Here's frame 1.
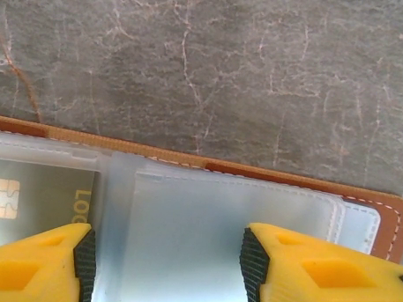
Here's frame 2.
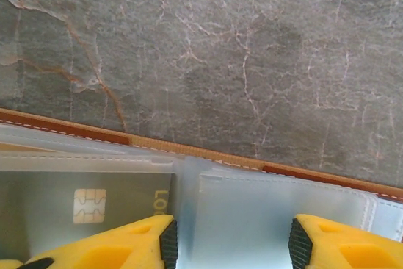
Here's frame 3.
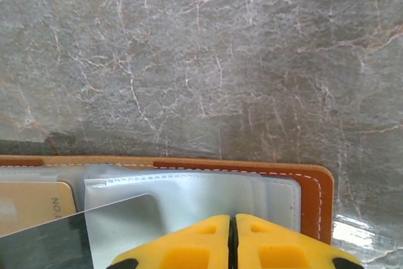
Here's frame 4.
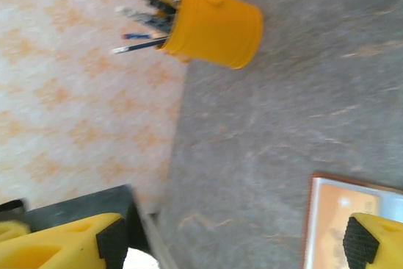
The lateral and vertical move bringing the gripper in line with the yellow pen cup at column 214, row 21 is 2.4 cm left and 2.7 cm up.
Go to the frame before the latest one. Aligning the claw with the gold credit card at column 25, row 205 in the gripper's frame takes 7.2 cm left and 0.3 cm up.
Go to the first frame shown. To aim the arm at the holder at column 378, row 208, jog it 5.6 cm right and 0.7 cm up.
